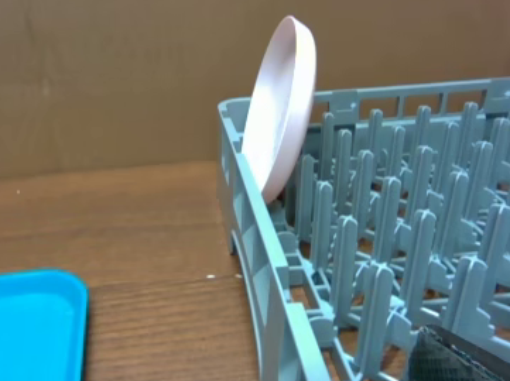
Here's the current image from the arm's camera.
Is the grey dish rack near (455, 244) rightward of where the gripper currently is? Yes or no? Yes.
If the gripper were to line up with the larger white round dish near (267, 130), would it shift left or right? It's right for the larger white round dish near (267, 130).
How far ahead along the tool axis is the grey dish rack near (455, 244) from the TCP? Around 27.0 cm to go.
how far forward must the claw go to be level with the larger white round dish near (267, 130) 38.7 cm from the fingertips.
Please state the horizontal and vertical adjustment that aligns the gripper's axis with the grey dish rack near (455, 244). The in-plane displacement from the gripper axis to the grey dish rack near (455, 244) amounts to 23.1 cm to the right and 14.6 cm down.
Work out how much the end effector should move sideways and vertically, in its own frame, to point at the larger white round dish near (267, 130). To center the larger white round dish near (267, 130) on the tool axis, the gripper moves 7.9 cm to the right and 8.1 cm down.
